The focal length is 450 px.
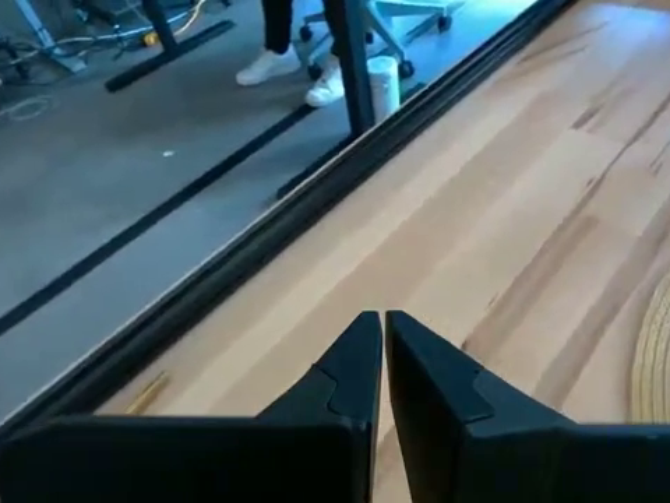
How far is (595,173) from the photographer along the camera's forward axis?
1.071 feet

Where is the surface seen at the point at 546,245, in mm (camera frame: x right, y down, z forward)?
(139, -4, 293)

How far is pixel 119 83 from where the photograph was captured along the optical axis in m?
2.23

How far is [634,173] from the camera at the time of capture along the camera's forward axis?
319 mm

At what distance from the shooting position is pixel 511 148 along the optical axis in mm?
360

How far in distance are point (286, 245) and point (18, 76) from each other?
2.94 meters

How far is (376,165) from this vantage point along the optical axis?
37.4 centimetres

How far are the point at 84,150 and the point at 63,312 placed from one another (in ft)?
2.85

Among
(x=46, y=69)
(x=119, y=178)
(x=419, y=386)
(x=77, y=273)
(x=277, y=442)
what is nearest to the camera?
(x=277, y=442)

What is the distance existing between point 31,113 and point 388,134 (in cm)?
244.1

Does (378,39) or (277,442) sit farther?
(378,39)

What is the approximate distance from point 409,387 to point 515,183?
0.29 meters

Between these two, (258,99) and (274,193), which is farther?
(258,99)

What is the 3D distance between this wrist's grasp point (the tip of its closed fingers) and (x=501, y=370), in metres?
0.16

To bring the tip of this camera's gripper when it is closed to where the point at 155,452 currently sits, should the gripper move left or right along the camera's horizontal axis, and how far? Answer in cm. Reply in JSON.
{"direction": "left", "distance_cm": 2.6}

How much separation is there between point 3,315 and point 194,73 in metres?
1.35

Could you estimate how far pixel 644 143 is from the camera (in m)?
0.34

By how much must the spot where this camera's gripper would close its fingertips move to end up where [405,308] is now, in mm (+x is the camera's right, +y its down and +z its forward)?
(32, 15, 172)

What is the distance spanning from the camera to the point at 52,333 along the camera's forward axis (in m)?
1.29

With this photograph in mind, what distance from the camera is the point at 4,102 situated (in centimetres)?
234.9

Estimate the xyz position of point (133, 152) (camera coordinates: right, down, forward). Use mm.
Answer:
(-804, -393, 1818)

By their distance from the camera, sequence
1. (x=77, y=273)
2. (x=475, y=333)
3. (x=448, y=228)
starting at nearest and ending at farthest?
(x=475, y=333), (x=448, y=228), (x=77, y=273)

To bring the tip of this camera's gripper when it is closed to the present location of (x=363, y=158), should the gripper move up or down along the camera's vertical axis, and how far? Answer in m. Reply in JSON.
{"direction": "up", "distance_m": 0.096}

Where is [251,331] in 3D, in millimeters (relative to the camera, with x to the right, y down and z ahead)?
(-53, 51, 290)

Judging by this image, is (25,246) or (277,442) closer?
(277,442)

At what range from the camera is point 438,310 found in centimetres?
27.5
